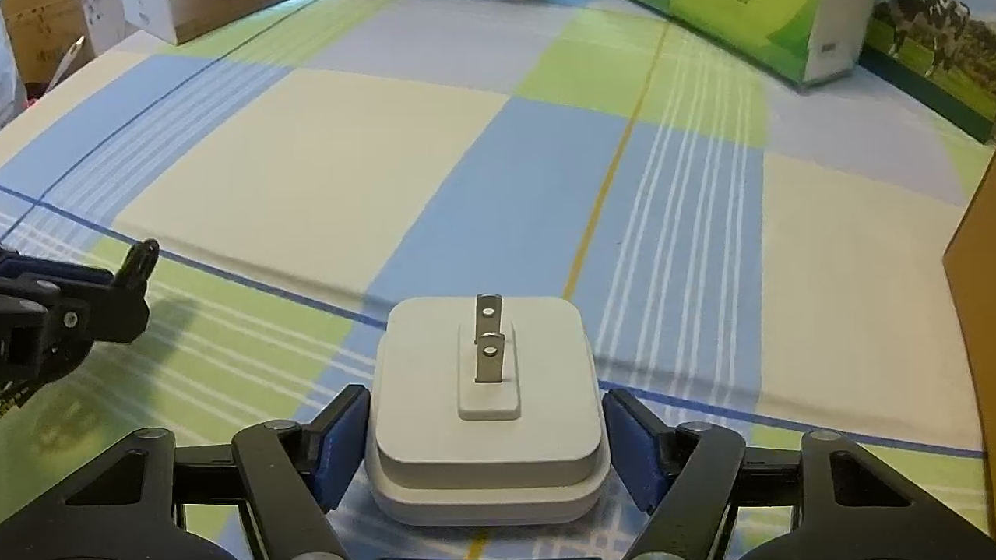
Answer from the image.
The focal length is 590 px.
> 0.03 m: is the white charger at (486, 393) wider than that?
yes
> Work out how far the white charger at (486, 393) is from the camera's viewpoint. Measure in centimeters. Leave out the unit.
12.6
